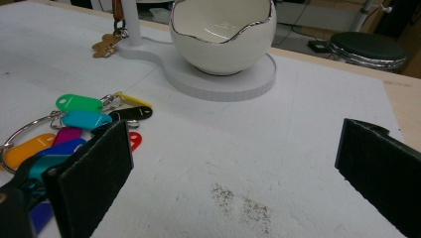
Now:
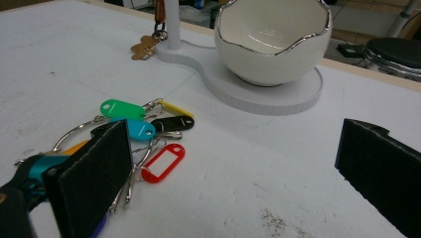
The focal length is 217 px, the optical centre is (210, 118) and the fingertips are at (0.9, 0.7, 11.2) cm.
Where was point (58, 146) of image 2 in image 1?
[10, 141]
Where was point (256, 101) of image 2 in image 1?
[212, 89]
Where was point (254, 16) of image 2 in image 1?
[208, 10]
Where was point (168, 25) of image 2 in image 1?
[128, 22]
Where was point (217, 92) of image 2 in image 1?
[176, 83]
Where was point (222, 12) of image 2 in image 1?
[175, 6]
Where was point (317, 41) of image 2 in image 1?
[262, 28]
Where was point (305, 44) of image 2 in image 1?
[250, 31]
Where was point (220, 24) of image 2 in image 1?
[174, 17]
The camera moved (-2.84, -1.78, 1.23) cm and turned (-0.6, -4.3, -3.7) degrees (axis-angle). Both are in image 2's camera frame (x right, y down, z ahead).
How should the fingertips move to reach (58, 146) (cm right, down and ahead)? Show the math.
Match in image 1: (10, 141)
Lens distortion: small
Without the rotation = (10, 141) rotated by (0.6, 4.3, 3.7) degrees = (37, 126)
Shift in x = 37 - 58 = -21 px
Pixels from centre = 37 - 210 = -173 px
Depth = (focal length * move right - pixels from centre * move ahead) / shift = (217 * (-2.84) - (-173) * 1.23) / (-21) = (-616.28 - (-212.79)) / (-21) = -403.49 / (-21) = 19.2 cm
Right of the camera: about -13.6 cm
Down from the camera: about 2.5 cm
Offset = (right, down, depth) - fingertips = (-13.6, 2.5, 19.2) - (0.9, 0.7, 11.2) = (-14.5, 1.8, 8.0) cm
Would the fingertips close on that exact spot? no
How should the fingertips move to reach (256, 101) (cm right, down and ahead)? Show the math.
Match in image 1: (212, 89)
Lens distortion: small
Without the rotation = (212, 89) rotated by (0.6, 4.3, 3.7) degrees = (230, 87)
Shift in x = 230 - 256 = -26 px
Pixels from centre = 230 - 210 = 20 px
Depth = (focal length * move right - pixels from centre * move ahead) / shift = (217 * (-2.84) - 20 * 1.23) / (-26) = (-616.28 - 24.6) / (-26) = -640.88 / (-26) = 24.6 cm
Right of the camera = (x - centre x) * depth / focal length = (256 - 210) * 24.6 / 217 = 5.2 cm
Down from the camera = (y - centre y) * depth / focal length = (101 - 118) * 24.6 / 217 = -1.9 cm
Offset = (right, down, depth) - fingertips = (5.2, -1.9, 24.6) - (0.9, 0.7, 11.2) = (4.3, -2.6, 13.4) cm
Would the fingertips close on that exact spot? no
